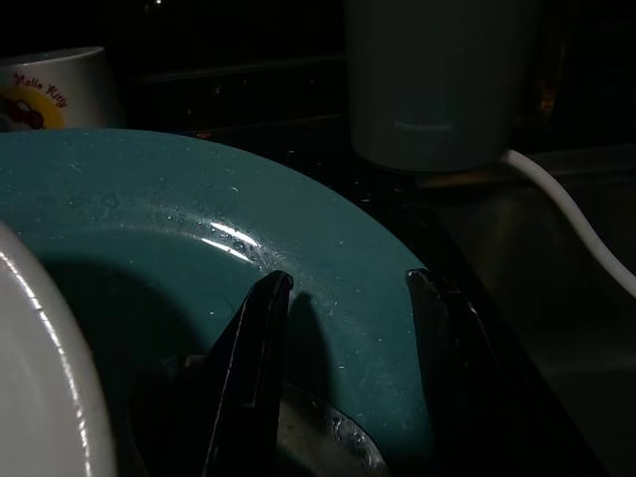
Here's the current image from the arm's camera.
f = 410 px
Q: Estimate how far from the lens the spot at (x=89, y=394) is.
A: roughly 6.6 centimeters
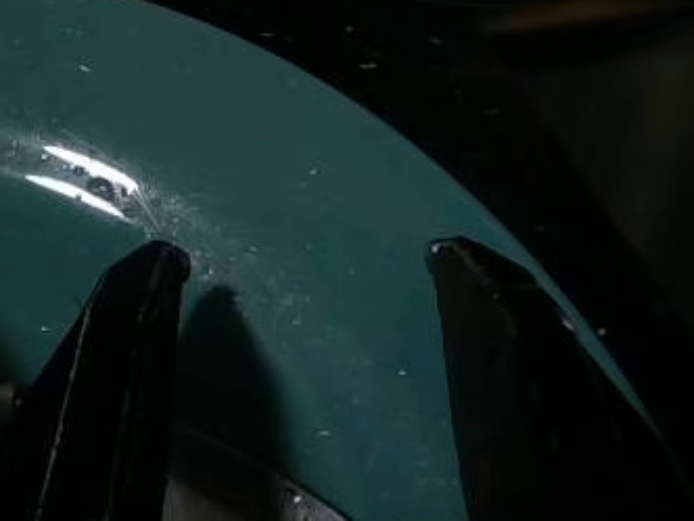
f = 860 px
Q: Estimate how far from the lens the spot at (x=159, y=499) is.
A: roughly 8.4 centimeters
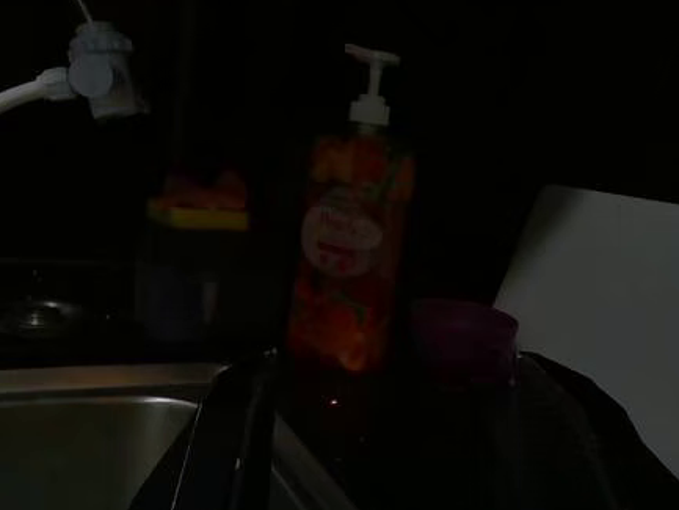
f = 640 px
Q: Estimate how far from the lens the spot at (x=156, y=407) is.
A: roughly 50.5 centimeters
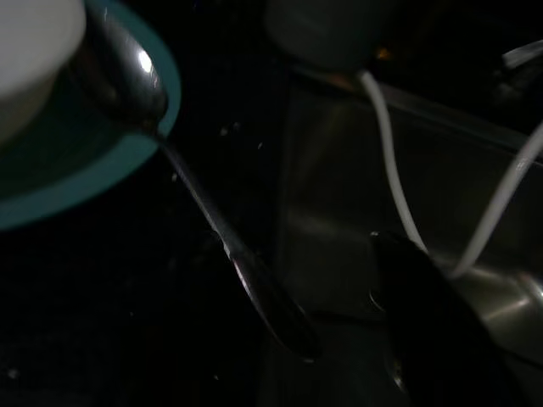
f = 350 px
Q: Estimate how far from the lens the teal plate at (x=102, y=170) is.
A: roughly 15.3 centimeters
